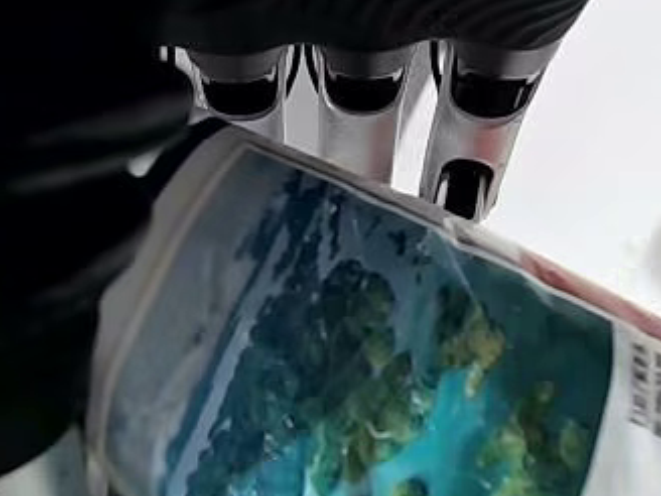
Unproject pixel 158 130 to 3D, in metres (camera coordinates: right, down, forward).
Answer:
(-0.017, -0.011, 0.059)

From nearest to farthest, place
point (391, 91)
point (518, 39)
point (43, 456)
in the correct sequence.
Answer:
point (43, 456) → point (518, 39) → point (391, 91)

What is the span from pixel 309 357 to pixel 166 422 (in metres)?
0.022

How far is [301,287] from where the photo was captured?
86 mm

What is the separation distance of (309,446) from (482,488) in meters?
0.023

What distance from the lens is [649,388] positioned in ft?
0.275

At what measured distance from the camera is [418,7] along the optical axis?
0.077 meters

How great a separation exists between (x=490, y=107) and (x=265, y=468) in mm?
85

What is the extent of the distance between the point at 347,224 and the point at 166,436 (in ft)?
0.130

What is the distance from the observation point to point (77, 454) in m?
0.074

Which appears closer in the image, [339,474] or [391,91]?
[339,474]

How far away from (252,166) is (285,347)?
28mm

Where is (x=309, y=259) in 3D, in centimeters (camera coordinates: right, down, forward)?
(-0.3, 0.2, 8.7)

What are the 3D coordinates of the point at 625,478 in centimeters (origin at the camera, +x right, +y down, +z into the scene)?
(3.7, 2.9, 7.7)

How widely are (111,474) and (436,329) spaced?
1.95 inches

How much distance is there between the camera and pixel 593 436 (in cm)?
7.8

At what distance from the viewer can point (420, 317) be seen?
85 millimetres

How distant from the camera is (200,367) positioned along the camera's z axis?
8.5cm

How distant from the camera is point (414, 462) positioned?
0.079 metres

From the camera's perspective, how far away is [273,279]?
0.086 meters

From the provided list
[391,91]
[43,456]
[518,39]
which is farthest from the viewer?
[391,91]

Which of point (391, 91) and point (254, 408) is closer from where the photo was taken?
point (254, 408)
